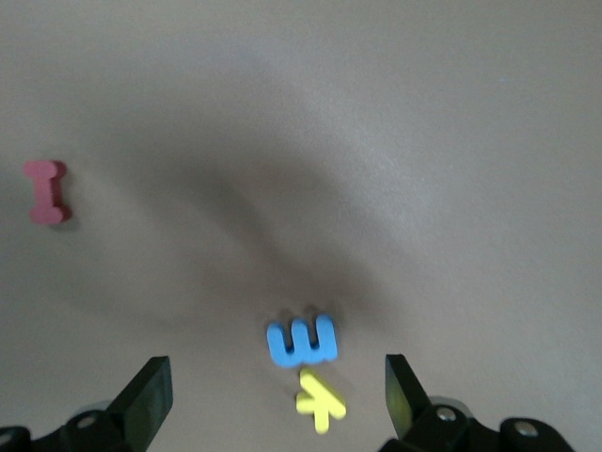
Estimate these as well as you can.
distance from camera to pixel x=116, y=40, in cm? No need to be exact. 18 centimeters
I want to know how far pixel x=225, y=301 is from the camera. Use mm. 204 millimeters
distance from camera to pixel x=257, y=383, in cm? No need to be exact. 21 centimeters
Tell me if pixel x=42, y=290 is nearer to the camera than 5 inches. no
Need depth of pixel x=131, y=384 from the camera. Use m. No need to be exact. 0.12 meters
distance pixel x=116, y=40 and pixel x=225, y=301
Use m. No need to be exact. 0.15 meters
